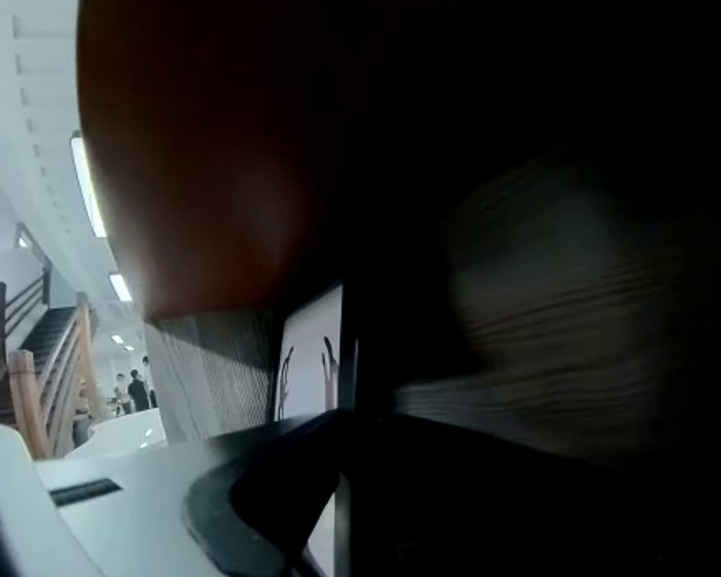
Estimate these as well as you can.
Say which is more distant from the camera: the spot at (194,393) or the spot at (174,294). The spot at (194,393)
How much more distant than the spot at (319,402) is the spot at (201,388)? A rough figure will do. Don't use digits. Five centimetres
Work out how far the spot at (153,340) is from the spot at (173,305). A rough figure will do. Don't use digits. Four centimetres
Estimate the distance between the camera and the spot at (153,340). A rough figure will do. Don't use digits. Seventeen centimetres
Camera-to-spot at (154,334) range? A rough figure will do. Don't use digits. Seventeen centimetres
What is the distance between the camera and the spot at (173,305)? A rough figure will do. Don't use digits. Sixteen centimetres
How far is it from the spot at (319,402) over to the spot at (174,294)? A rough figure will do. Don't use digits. Twelve centimetres
